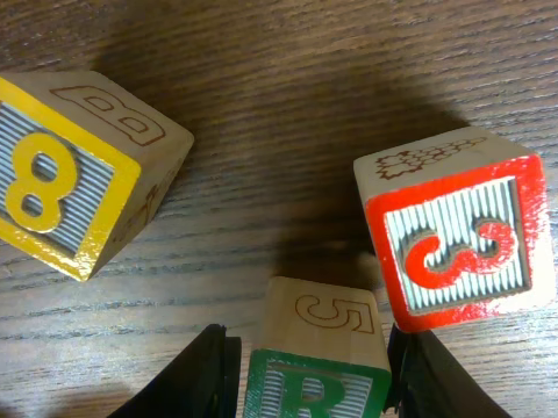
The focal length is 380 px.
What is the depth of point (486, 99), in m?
0.086
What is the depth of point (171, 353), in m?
0.121
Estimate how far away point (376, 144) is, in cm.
9.2
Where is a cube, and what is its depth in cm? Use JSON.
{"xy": [73, 152], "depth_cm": 6.7}
